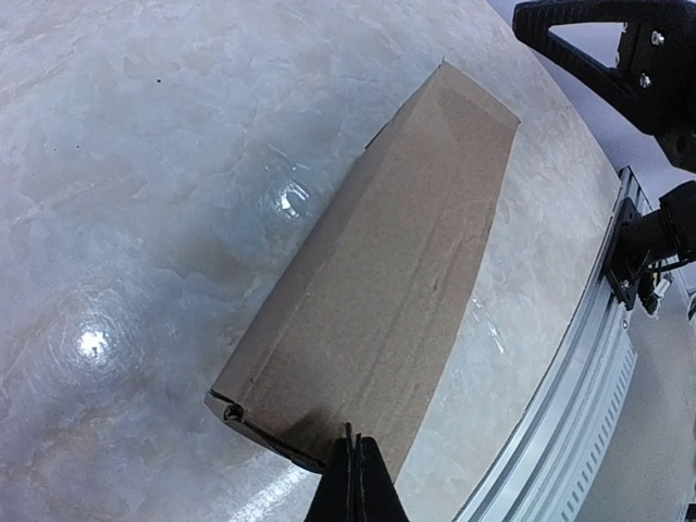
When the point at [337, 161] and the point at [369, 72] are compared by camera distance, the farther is the point at [369, 72].
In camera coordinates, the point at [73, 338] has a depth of 14 centimeters.
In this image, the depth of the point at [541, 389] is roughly 26 centimeters.
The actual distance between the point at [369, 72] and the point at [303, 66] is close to 6 centimeters.
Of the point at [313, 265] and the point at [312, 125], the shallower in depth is the point at [313, 265].
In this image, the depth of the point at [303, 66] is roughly 26 centimeters.
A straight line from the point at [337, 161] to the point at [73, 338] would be 18 centimeters long.
